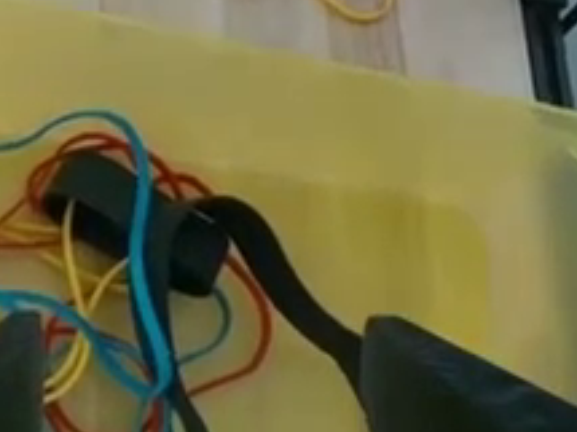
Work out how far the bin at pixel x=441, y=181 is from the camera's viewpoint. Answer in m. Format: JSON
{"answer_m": 0.334}
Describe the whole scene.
A yellow, slightly see-through container holds a tangle of thin red, blue and yellow cords or bands, along with a black strap and a dark object. Dark gripper fingers reach in at the lower left and lower right edges. Beyond the container is a pale wood-look surface with another yellow loop lying on it.
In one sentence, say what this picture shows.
A gripper is positioned over a yellow bin containing a black strap tangled up with thin colorful cords or bands.
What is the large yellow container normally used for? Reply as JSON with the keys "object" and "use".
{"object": "yellow container", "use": "holding and storing items"}
